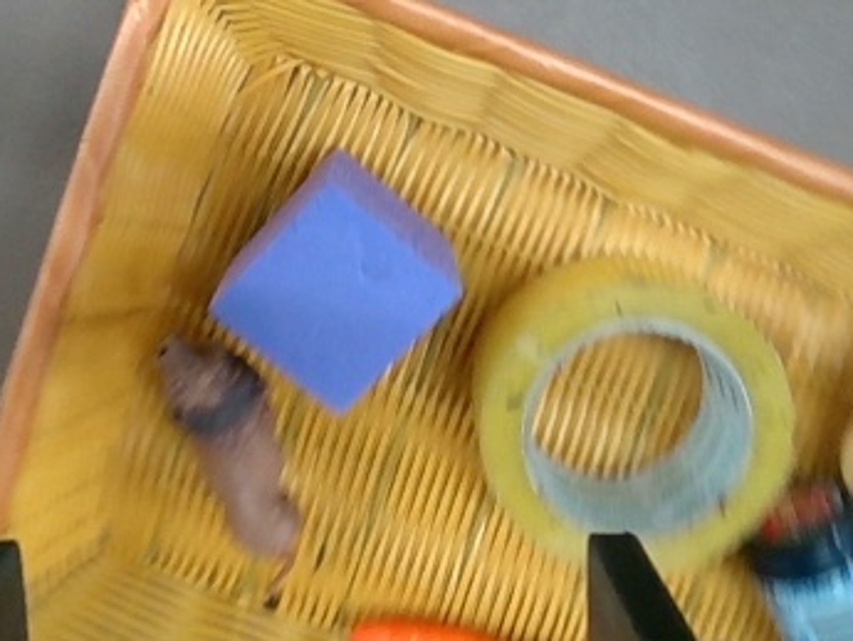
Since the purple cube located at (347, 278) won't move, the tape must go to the left in the image to meet it.
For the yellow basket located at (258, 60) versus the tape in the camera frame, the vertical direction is up.
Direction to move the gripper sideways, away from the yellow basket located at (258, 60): right.
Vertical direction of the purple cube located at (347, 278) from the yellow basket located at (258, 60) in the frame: down
